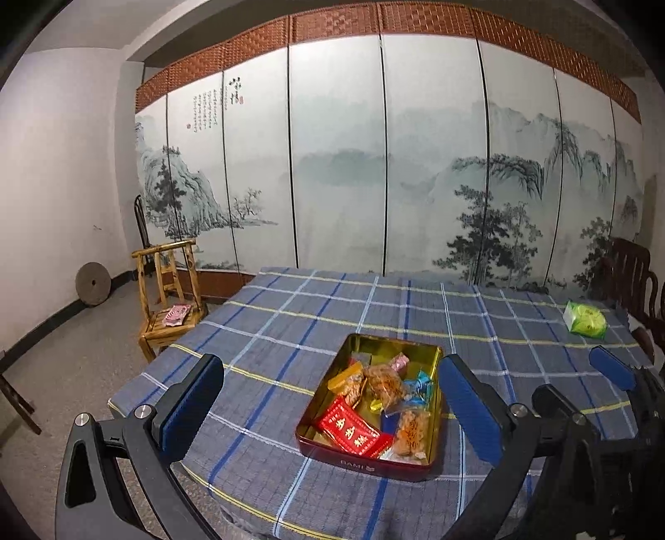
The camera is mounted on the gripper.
1. depth check: the wooden chair near (162, 334) beyond the blue plaid tablecloth near (270, 332)?
Yes.
2. depth check: the red packet near (353, 430) beyond the painted folding screen near (374, 166)?
No.
3. depth check: the gold-lined tin near (432, 357) beyond point (129, 363)?
No.
4. depth check: point (140, 220) beyond point (354, 201)?
Yes.
5. depth check: point (186, 229) beyond point (318, 227)?
Yes.
6. depth check: point (363, 320) beyond point (287, 219)?
No.
7. How distant is the gold-lined tin near (432, 357) from the painted folding screen near (374, 166)? Report lengths in inches.
Around 39.2 inches, point to point.
8. How far is the wooden chair near (162, 334) located from the blue plaid tablecloth near (270, 332)? Report lengths in inches.
I get 33.8 inches.
